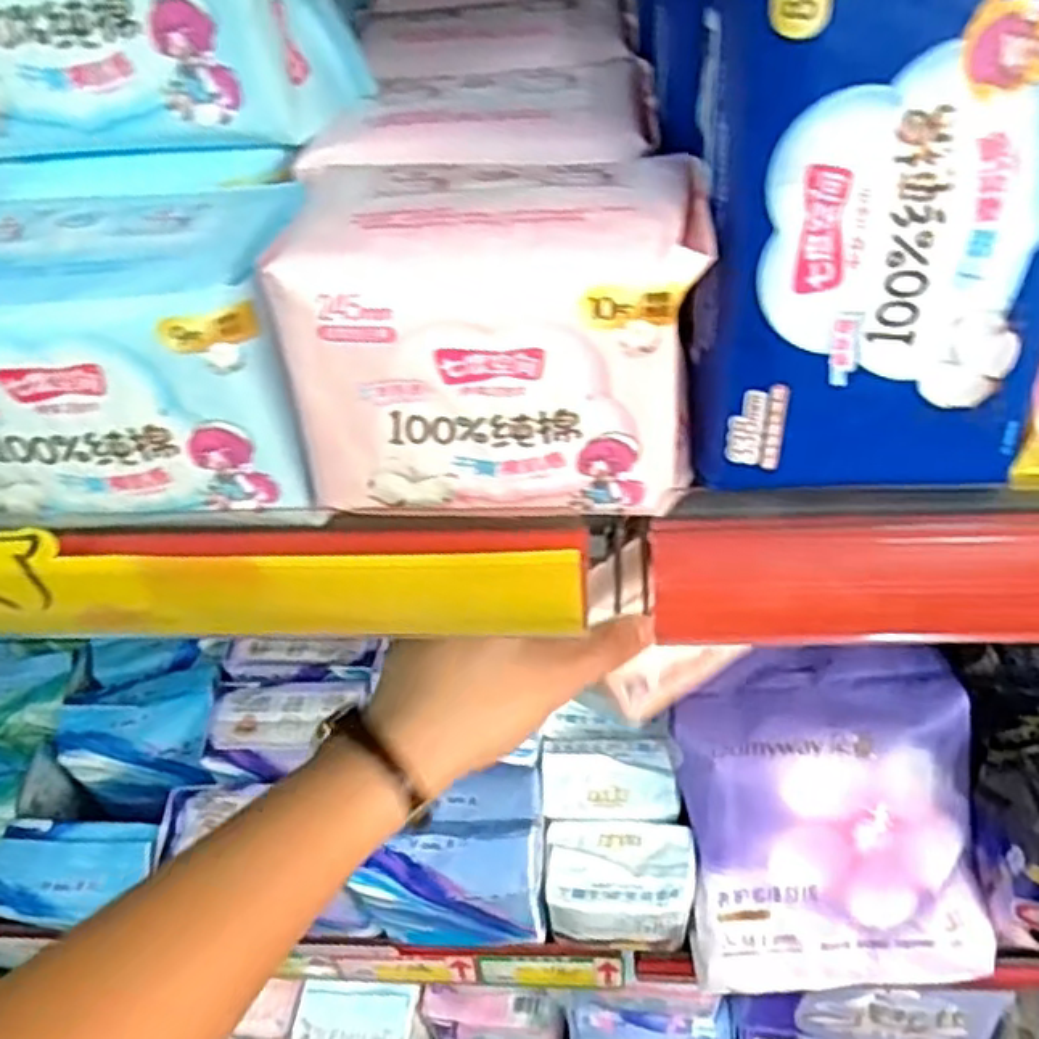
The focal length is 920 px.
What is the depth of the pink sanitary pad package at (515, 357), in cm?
25.3
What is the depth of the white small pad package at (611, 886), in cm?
52.4
